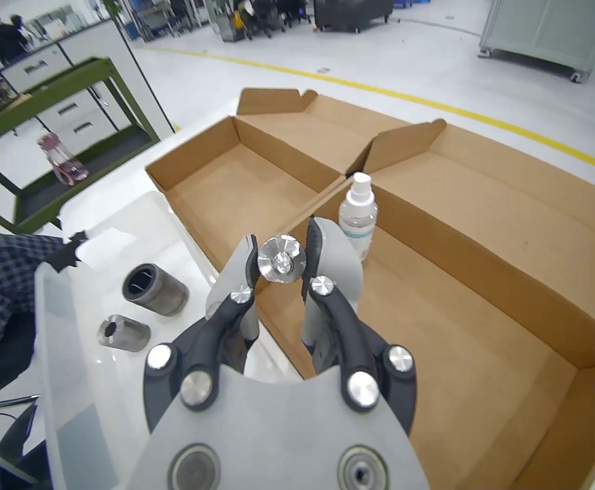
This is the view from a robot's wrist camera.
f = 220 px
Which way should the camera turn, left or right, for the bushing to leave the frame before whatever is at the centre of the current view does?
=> Right
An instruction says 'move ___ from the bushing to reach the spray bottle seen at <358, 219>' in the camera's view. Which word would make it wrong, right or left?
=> Left
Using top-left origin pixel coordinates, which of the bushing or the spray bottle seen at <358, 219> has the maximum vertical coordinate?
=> The bushing
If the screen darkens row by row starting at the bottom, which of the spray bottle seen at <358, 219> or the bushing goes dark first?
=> The bushing
